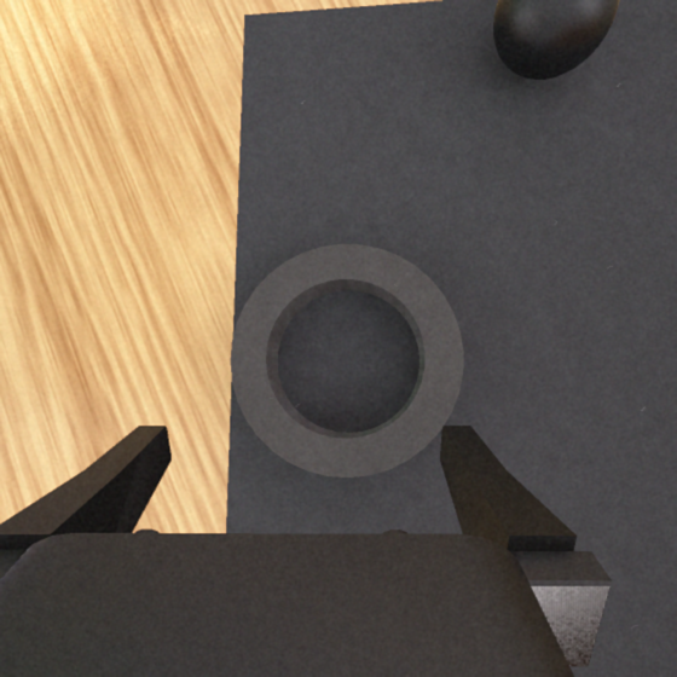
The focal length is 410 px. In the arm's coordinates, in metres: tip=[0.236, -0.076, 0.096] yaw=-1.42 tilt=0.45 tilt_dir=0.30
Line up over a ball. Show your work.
Ball: pixel (550, 34)
Going straight down, the gripper lands at: (340, 413)
Error right in the picture ≈ 0.100 m
Error up in the picture ≈ 0.173 m
Picture right, in the arm's axes = (cos(yaw), sin(yaw)) = (cos(-1.42), sin(-1.42)) = (0.150, -0.989)
Picture up, in the arm's axes = (-sin(yaw), cos(yaw)) = (0.989, 0.150)
Move = error right * picture right + error up * picture up = 0.100 * (0.150, -0.989) + 0.173 * (0.989, 0.150) = (0.186, -0.073) m
Goal = tip + move = (0.236, -0.076) + (0.186, -0.073) = (0.422, -0.149) m
Length of the move = sqrt(0.186^2 + (-0.073)^2) = 0.200 m
Lined up to begin with (within 0.02 m)? 0.200 >= 0.02, so no
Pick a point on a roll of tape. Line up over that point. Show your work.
Roll of tape: pixel (272, 324)
Going straight down, the gripper lands at: (340, 413)
Error right in the picture ≈ -0.032 m
Error up in the picture ≈ 0.044 m
Picture right, in the arm's axes = (cos(yaw), sin(yaw)) = (cos(-1.42), sin(-1.42)) = (0.150, -0.989)
Picture up, in the arm's axes = (-sin(yaw), cos(yaw)) = (0.989, 0.150)
Move = error right * picture right + error up * picture up = -0.032 * (0.150, -0.989) + 0.044 * (0.989, 0.150) = (0.039, 0.038) m
Goal = tip + move = (0.236, -0.076) + (0.039, 0.038) = (0.275, -0.038) m
Length of the move = sqrt(0.039^2 + 0.038^2) = 0.054 m
Lined up to begin with (within 0.02 m)? 0.054 >= 0.02, so no
